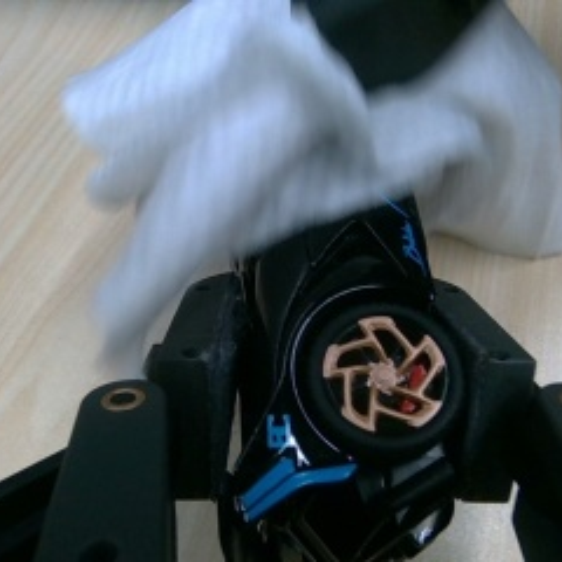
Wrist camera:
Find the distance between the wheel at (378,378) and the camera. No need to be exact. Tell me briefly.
The range from the camera to the wheel at (378,378) is 74 mm.
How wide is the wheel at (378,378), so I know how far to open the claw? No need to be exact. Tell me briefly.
The estimated width of the wheel at (378,378) is 24 mm.
